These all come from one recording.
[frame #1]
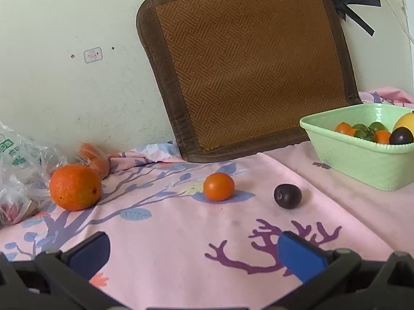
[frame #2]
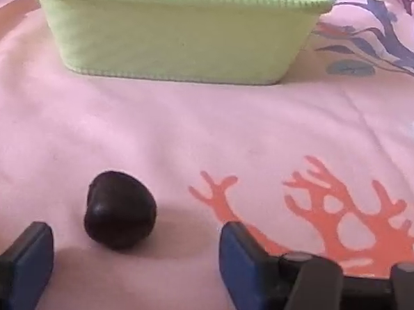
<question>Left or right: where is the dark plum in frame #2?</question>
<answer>Left</answer>
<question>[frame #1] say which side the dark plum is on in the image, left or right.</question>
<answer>Right</answer>
